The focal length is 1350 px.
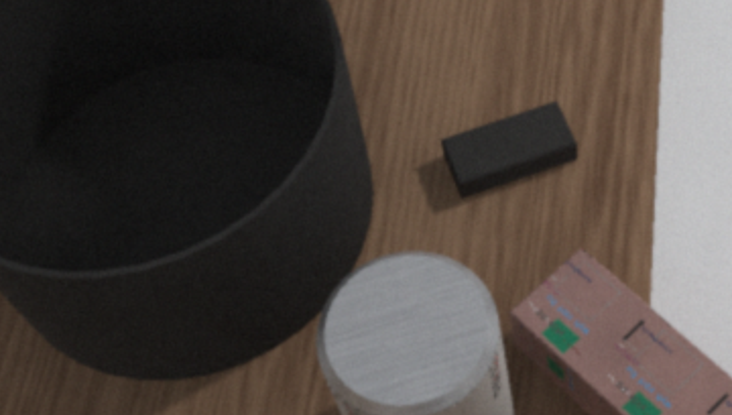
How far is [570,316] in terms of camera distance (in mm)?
613

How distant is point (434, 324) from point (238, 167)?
0.215 m

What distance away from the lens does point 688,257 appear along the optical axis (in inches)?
26.07

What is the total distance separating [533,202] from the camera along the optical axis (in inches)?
27.13

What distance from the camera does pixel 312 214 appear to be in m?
0.613

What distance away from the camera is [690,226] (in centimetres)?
67.1

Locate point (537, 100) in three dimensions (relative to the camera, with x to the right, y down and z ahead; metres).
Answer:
(0.092, -0.058, 0.720)

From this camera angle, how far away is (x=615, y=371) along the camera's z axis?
59.6cm

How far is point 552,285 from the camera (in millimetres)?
623

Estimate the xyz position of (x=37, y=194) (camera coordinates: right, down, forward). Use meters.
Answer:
(-0.172, -0.007, 0.733)

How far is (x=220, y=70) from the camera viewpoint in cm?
75.8
